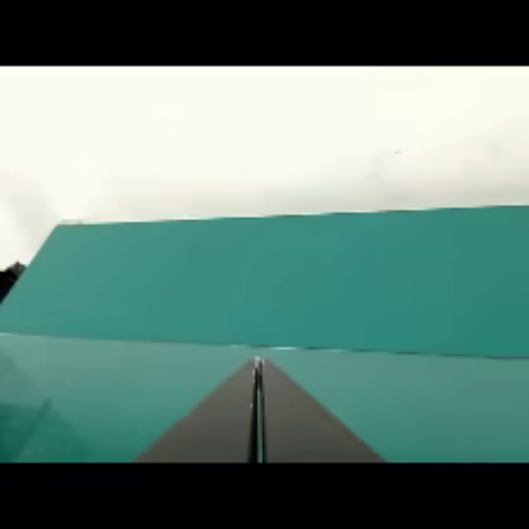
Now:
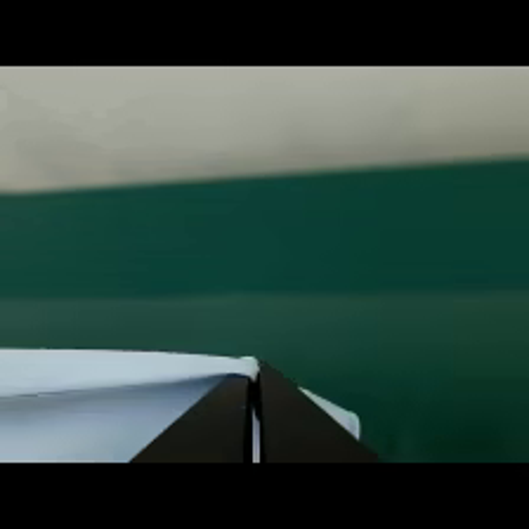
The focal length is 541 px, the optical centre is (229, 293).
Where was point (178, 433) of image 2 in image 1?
on the gripper
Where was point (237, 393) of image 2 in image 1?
on the gripper
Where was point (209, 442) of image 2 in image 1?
on the gripper
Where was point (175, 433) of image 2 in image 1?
on the gripper
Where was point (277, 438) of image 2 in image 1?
on the gripper
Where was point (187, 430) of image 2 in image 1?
on the gripper
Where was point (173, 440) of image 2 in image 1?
on the gripper
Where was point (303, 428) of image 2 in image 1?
on the gripper
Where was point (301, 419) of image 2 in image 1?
on the gripper
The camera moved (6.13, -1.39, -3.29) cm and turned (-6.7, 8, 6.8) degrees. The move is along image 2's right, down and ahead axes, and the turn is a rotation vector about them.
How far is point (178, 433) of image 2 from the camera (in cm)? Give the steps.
Same point in image 1: it moves with the camera, so can't triangulate
Depth: about 11.6 cm
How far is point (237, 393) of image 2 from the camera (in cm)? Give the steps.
Same point in image 1: it moves with the camera, so can't triangulate
Depth: about 14.0 cm
